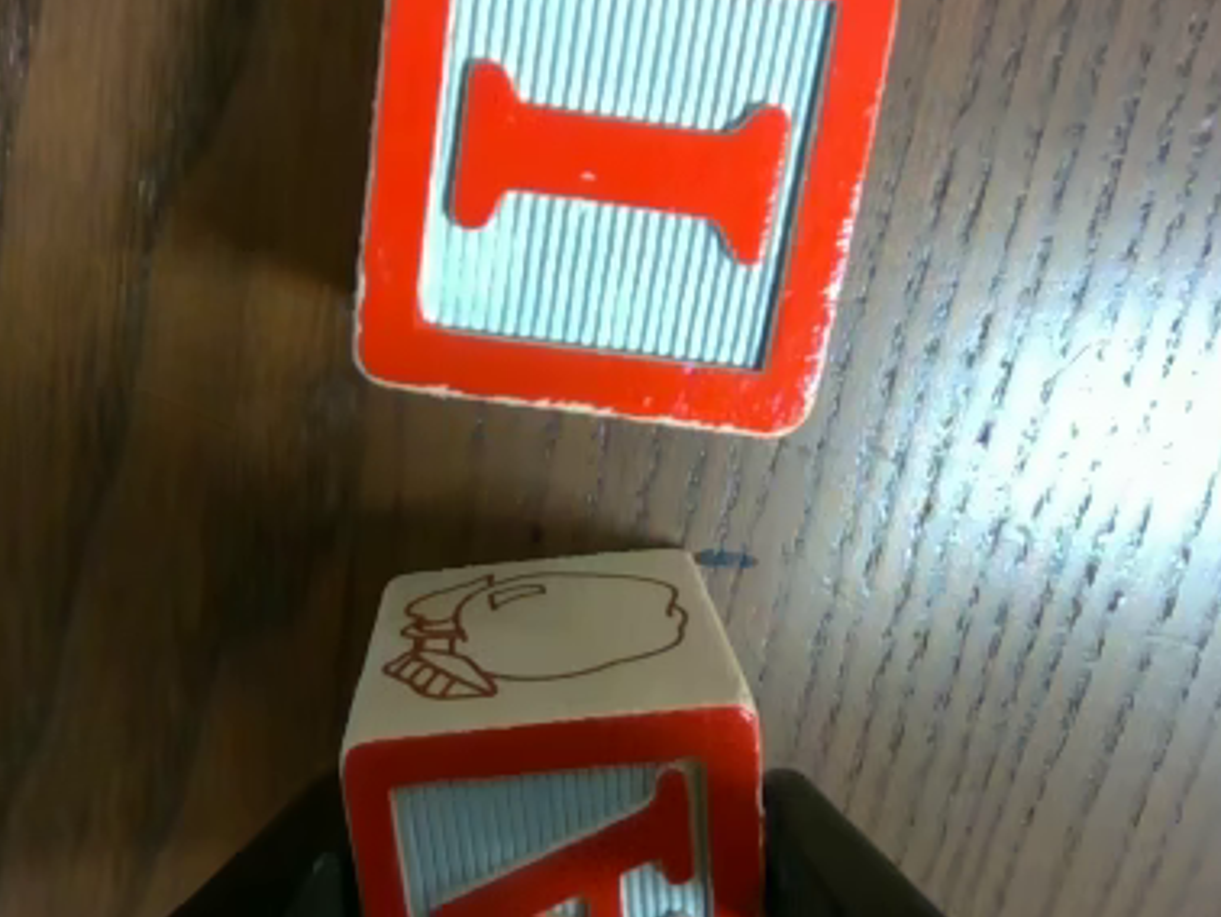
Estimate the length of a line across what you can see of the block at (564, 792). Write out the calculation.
Real span ≈ 3.0 cm
Edges: (347, 798), (757, 788)
Span in the image = √((757 − 347)² + (798 − 788)²) = 410 px
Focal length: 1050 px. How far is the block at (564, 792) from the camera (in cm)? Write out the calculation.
Distance from the camera = focal length × real span / span in the image = 1050 × 3.0 / 410 = 7.7 cm
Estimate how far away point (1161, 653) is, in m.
0.11
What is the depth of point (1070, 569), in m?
0.10
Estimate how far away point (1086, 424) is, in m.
0.10
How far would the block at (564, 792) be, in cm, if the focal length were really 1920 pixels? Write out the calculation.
Distance from the camera = focal length × real span / span in the image = 1920 × 3.0 / 410 = 14.0 cm
